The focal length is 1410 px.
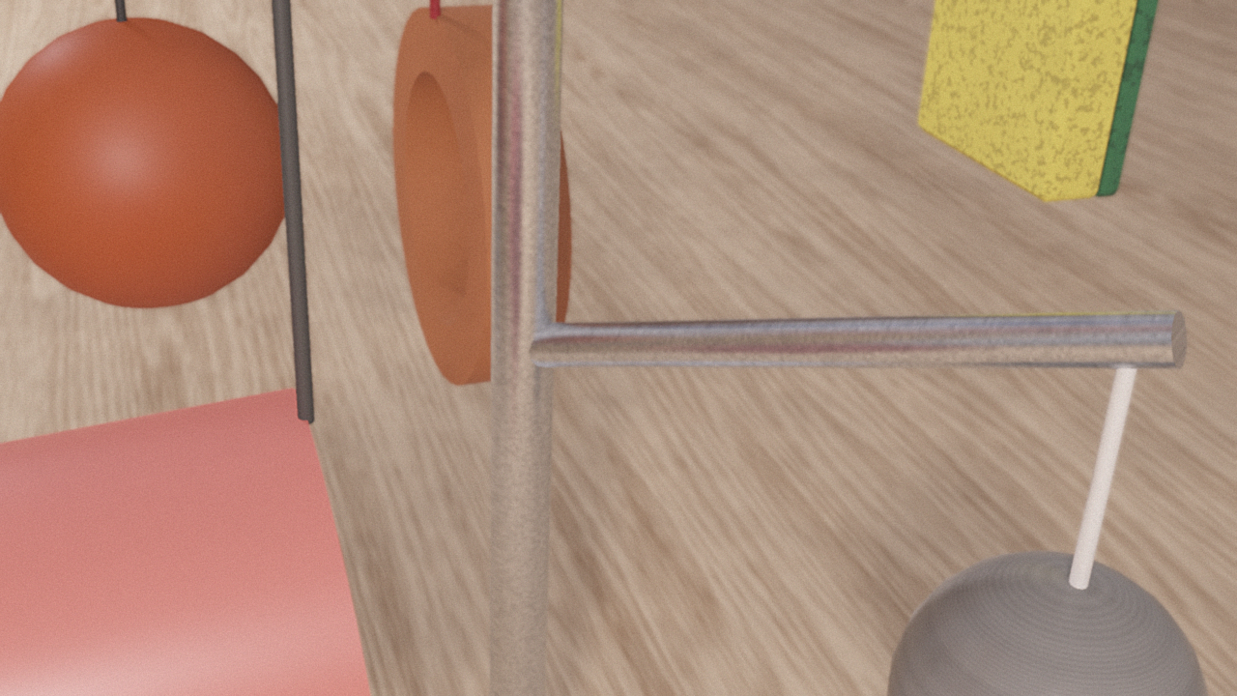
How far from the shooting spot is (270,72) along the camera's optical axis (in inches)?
52.53

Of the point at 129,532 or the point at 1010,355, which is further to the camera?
the point at 1010,355

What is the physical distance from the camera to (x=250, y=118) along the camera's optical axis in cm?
31.2

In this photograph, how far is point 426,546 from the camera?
63.5 cm

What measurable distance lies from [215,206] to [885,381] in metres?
0.556

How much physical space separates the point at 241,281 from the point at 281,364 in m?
0.124

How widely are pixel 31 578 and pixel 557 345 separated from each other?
6.03 inches

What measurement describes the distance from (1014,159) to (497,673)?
0.201 meters

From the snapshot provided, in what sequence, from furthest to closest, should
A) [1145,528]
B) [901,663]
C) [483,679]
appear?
[1145,528]
[483,679]
[901,663]

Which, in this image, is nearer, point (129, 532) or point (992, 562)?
point (129, 532)

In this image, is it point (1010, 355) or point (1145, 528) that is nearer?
point (1010, 355)

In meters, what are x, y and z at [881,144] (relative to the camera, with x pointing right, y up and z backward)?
(0.227, 0.175, -1.214)

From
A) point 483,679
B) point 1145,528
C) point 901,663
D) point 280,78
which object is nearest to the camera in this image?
point 280,78

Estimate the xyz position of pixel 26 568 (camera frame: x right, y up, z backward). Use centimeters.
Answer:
(-8.7, -3.3, -20.8)

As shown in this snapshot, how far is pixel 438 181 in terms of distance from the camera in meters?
0.461

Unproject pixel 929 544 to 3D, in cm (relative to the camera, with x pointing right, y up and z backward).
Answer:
(14.4, -9.1, -65.5)

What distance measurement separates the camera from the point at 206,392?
757mm

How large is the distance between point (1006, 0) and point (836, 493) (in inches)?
13.76

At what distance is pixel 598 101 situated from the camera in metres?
1.297

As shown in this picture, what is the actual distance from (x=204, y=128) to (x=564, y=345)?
9.6 centimetres

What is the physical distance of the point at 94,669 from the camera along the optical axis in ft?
0.669

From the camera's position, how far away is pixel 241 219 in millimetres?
312

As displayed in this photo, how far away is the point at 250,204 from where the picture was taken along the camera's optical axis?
1.026 ft
